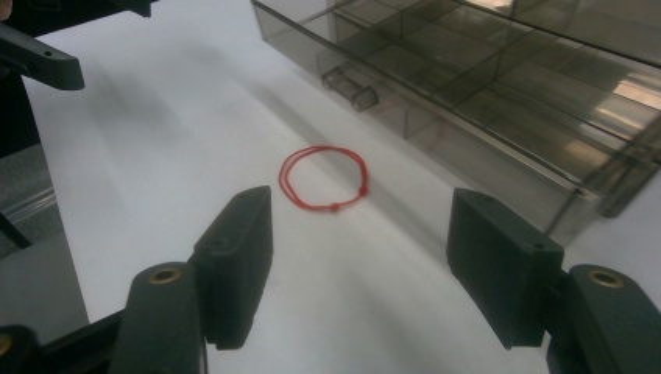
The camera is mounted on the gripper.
> Point (217, 354) and point (526, 298): which one is nearer to the camera?
point (526, 298)
> Tell me which of point (67, 320) and point (650, 208) sits nearer to the lens.
point (650, 208)
> Is point (519, 275) set back farther from the camera than point (519, 44)? Yes or no?
no
> From where this photo was taken, how far away is point (381, 139)? Answer in millimetres. Just the number.
222
> Taking depth into account, what's the distance between point (381, 139) and point (217, 354)? Answer in millimetres. Just the number.
153
